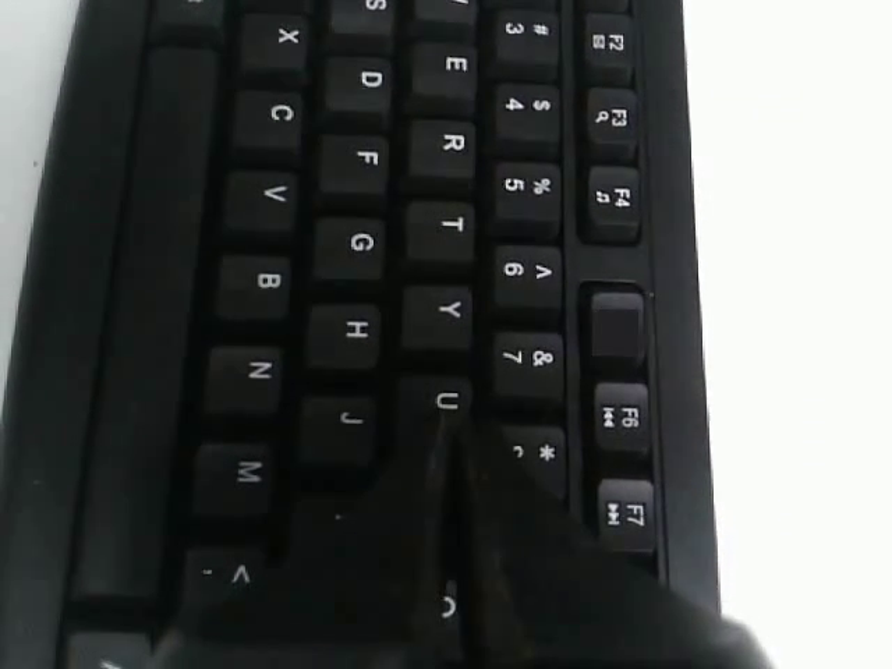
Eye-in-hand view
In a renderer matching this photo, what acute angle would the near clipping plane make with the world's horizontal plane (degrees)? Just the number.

10

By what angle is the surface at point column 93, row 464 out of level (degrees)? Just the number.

15

